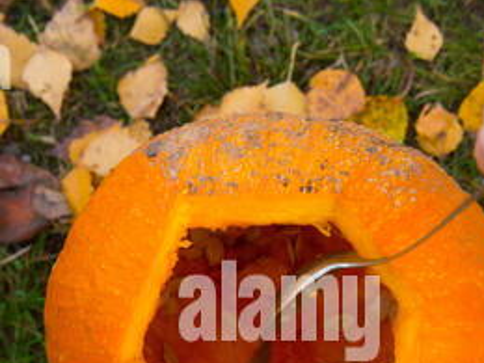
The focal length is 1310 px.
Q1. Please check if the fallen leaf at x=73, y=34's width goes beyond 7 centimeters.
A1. No.

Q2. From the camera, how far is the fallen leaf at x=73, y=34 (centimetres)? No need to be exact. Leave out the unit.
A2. 89

